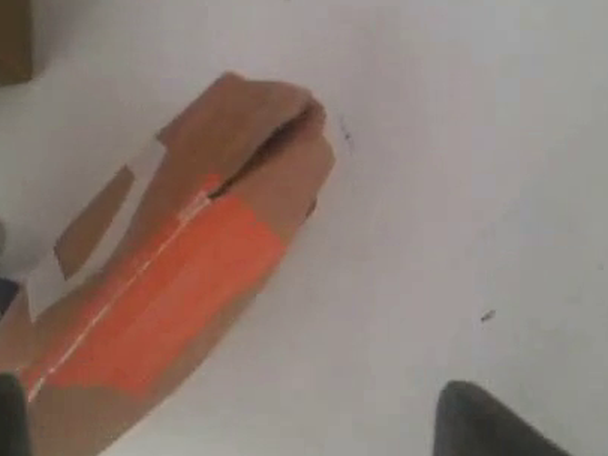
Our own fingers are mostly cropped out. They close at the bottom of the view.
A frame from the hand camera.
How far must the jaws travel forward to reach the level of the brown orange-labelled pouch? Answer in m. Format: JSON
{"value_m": 0.064}
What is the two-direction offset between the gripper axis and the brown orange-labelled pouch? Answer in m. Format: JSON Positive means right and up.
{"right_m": -0.011, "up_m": 0.009}
